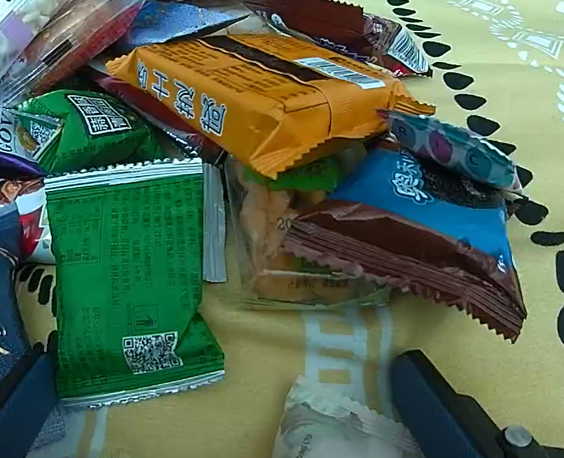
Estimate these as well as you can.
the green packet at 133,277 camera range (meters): 0.101
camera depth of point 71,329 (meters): 0.094
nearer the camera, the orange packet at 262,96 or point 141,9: orange packet at 262,96
